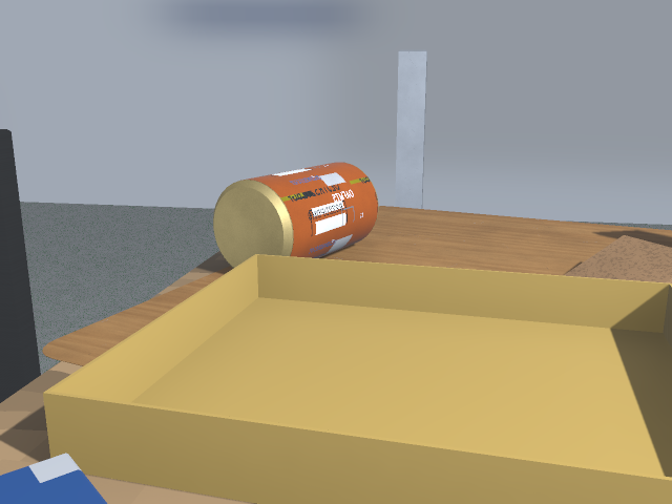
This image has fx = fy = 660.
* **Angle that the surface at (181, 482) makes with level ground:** 90 deg
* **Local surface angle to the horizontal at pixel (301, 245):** 75 deg
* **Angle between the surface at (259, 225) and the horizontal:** 90 deg
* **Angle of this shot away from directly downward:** 76 deg
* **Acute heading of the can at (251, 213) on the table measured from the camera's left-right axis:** 58 deg
